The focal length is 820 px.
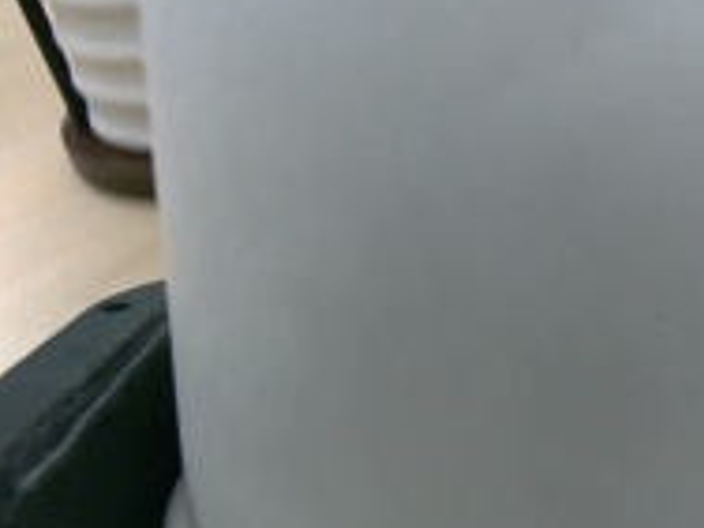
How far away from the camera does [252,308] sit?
5.9cm

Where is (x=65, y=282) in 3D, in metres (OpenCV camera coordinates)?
(-0.080, 0.005, 0.255)

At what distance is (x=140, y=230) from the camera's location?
0.884ft

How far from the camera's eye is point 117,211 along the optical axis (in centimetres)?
28.1

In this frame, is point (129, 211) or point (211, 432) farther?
point (129, 211)

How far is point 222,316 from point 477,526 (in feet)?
0.077

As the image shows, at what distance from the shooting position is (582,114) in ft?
0.146

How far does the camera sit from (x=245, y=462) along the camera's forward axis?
6.3 cm

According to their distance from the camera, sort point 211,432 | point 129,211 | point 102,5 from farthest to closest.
point 129,211 → point 102,5 → point 211,432

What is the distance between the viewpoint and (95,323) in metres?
0.085

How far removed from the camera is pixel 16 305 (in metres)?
0.251

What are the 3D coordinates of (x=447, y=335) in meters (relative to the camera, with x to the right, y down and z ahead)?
(0.006, 0.004, 0.050)

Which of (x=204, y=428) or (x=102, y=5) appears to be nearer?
(x=204, y=428)

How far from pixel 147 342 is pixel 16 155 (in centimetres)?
27.2

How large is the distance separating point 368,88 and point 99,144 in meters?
0.255

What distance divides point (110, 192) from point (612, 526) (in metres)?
0.261

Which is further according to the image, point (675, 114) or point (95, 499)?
point (95, 499)

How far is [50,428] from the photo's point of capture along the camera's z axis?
0.070 metres

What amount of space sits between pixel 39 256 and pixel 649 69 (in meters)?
0.251

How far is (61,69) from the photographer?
0.291 metres

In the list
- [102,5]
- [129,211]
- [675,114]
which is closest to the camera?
[675,114]

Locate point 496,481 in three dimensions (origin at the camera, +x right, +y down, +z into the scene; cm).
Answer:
(0.9, 1.4, 5.1)
